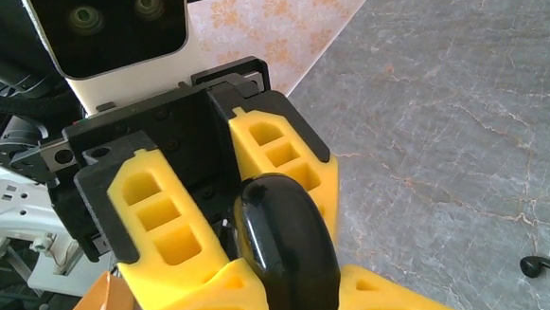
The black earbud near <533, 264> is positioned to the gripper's right.
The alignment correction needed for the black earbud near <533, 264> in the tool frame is 177 millimeters to the right and 136 millimeters down.
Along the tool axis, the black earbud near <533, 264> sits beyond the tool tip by 150 millimeters.
